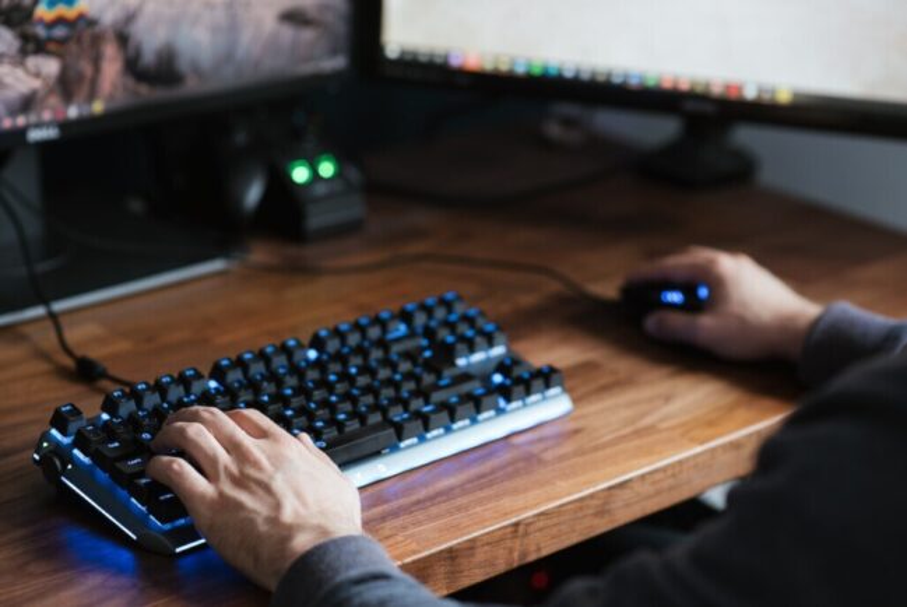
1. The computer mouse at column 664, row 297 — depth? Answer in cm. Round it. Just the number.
187
